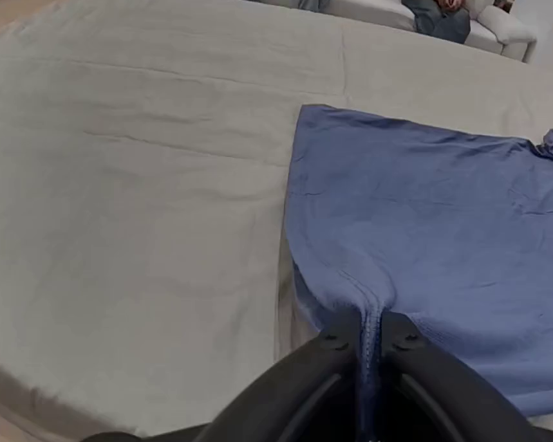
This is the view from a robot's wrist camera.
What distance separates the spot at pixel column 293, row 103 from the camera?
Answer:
56.4 centimetres
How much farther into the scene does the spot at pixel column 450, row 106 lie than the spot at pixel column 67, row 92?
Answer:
9.3 centimetres
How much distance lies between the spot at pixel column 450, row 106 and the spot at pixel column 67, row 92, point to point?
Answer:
70.1 centimetres
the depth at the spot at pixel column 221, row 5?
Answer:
95.1 centimetres
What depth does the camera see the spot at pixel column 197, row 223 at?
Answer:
38.5 centimetres
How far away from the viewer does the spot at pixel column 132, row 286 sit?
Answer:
33.0 centimetres
